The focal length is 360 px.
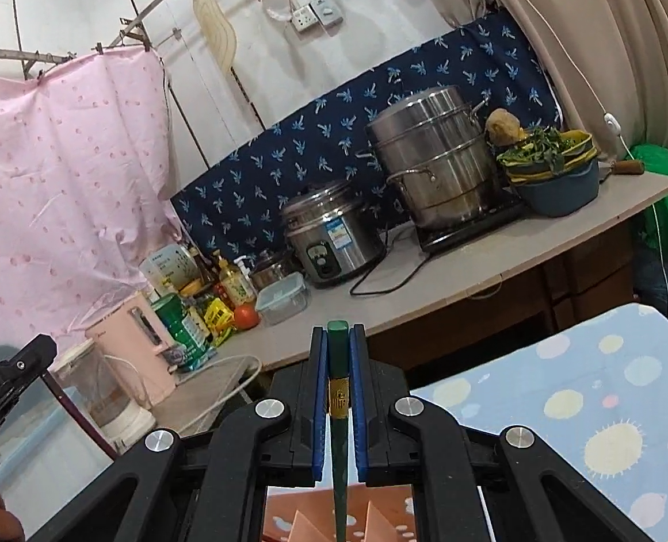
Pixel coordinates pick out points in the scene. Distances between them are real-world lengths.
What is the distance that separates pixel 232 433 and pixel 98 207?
120.1cm

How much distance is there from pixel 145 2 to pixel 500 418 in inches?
74.42

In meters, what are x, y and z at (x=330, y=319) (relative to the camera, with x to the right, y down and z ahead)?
(-0.008, 0.112, 0.821)

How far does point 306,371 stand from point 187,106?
4.883 ft

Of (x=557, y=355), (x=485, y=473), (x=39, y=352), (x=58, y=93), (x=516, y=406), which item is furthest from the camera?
(x=58, y=93)

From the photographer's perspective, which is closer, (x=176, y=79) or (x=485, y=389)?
(x=485, y=389)

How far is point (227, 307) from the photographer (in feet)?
3.60

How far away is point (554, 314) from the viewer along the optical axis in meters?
0.76

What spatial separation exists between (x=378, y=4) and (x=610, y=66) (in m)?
0.85

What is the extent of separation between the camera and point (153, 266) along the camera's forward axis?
1.15 metres

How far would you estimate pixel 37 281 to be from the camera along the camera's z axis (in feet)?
2.18

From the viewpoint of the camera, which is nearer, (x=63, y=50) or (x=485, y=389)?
(x=485, y=389)

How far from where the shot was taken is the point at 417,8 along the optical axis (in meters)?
1.02

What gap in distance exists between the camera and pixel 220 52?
38.62 inches

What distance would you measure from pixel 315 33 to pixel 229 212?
2.499ft

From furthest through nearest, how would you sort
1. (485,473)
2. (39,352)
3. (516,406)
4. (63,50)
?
(63,50) → (516,406) → (39,352) → (485,473)

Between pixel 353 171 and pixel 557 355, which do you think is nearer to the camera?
pixel 557 355

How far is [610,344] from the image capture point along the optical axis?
1.119 feet

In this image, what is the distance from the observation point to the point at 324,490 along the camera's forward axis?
224mm

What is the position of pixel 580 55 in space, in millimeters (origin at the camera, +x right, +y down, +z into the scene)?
(752, -644, 741)

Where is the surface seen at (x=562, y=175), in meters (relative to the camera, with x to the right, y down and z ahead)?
(0.469, -0.190, 0.605)

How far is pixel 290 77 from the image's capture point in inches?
46.52

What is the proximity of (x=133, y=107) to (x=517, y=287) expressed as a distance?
4.587 ft
